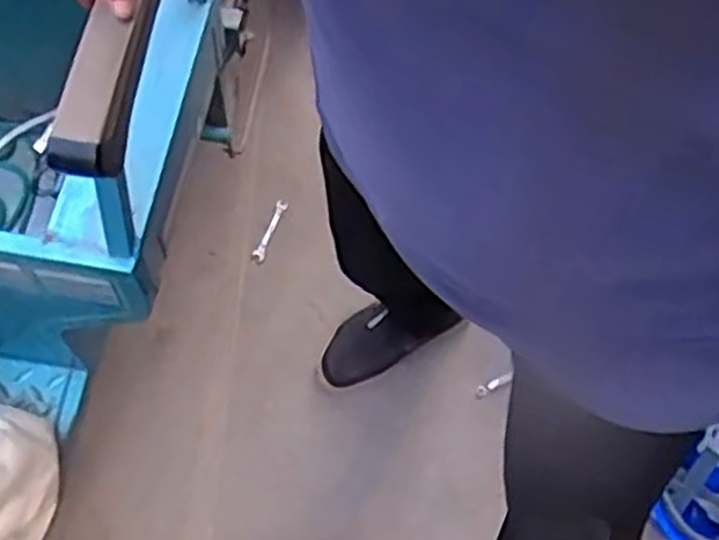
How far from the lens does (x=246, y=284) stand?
4.489 ft

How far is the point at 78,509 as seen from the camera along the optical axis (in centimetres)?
119.5

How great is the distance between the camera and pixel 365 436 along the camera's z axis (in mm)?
1293

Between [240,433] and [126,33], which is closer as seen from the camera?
[126,33]

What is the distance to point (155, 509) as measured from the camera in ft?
4.019

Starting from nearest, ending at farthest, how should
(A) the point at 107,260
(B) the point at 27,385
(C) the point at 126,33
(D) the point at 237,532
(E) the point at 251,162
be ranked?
(C) the point at 126,33 < (A) the point at 107,260 < (B) the point at 27,385 < (D) the point at 237,532 < (E) the point at 251,162

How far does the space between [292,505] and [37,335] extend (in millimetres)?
451

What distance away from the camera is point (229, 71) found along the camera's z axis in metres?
1.131

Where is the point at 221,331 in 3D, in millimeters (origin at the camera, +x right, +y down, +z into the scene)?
(-217, 97, 1343)

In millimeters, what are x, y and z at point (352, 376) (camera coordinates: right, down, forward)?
(-10, 160, 1287)

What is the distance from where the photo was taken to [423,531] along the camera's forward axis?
1.222 meters

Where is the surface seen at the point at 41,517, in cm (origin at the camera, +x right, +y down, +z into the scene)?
(-34.7, 26.9, 93.1)

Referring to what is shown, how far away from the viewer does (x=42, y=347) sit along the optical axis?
103.6 centimetres

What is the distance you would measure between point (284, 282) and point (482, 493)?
449 mm

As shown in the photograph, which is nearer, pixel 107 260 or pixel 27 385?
pixel 107 260

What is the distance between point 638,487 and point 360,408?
2.220ft

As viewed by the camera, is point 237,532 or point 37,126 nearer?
point 37,126

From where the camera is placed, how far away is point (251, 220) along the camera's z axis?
140.0 centimetres

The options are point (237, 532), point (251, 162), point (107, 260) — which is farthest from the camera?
point (251, 162)

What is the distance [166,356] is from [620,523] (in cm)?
81.4

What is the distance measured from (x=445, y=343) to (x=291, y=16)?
60.3 cm

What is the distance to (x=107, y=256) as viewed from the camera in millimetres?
731

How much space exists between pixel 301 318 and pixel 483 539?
1.424ft
